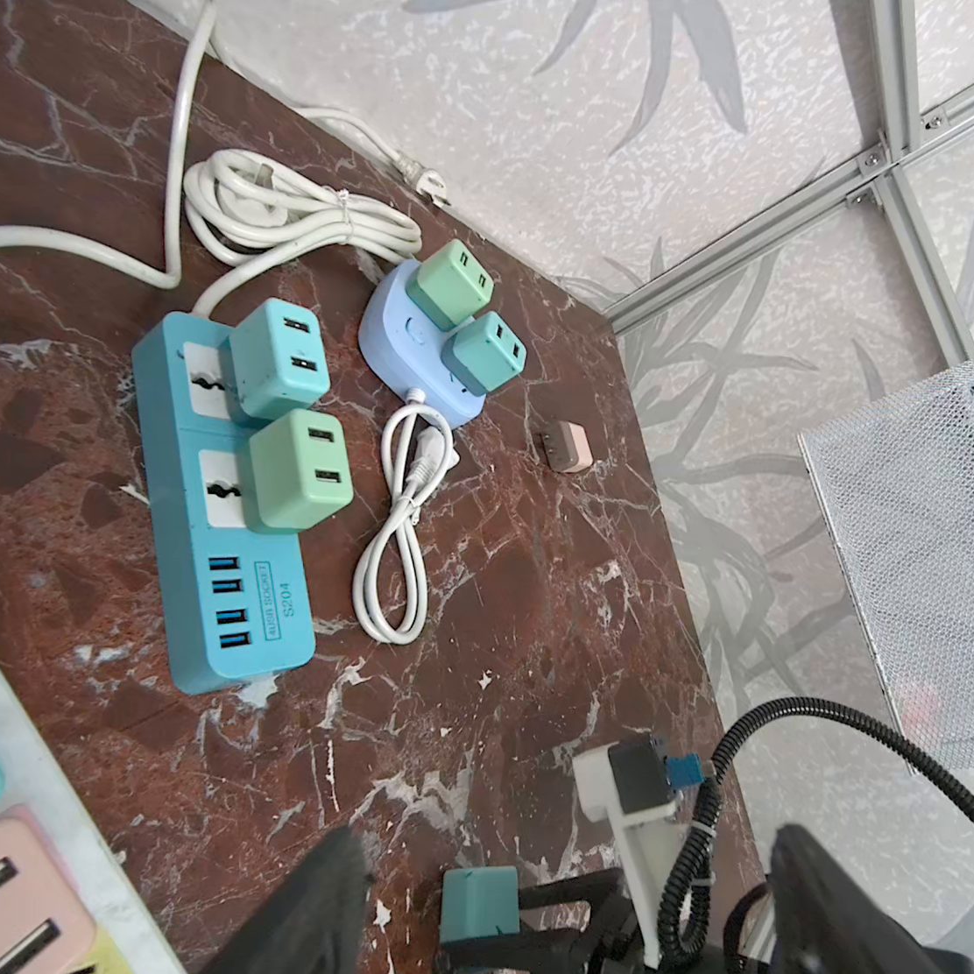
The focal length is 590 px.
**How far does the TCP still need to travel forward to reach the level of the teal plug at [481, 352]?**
35.9 cm from the fingertips.

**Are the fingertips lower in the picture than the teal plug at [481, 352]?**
Yes.

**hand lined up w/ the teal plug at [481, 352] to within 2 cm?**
No.

